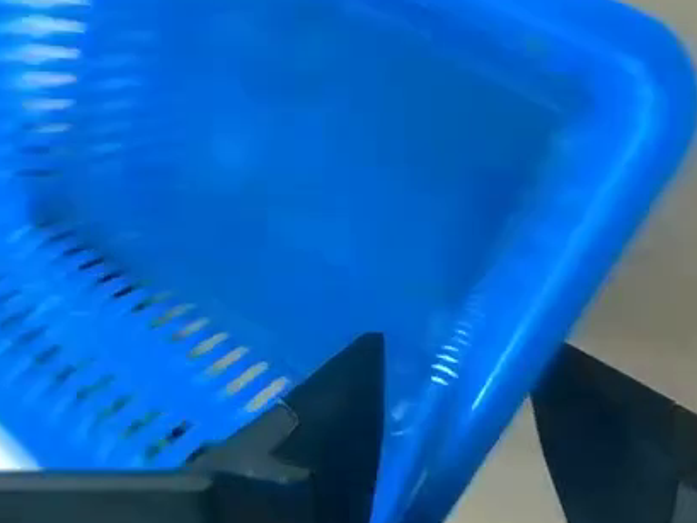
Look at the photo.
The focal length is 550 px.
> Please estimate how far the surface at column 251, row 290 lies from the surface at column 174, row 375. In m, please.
around 0.031m
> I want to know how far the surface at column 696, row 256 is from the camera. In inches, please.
around 4.0in
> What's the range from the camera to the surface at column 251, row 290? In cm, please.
around 15.6cm
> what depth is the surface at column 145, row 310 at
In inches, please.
around 6.6in
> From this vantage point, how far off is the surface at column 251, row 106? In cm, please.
around 13.9cm
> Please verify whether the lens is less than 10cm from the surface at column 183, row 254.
no
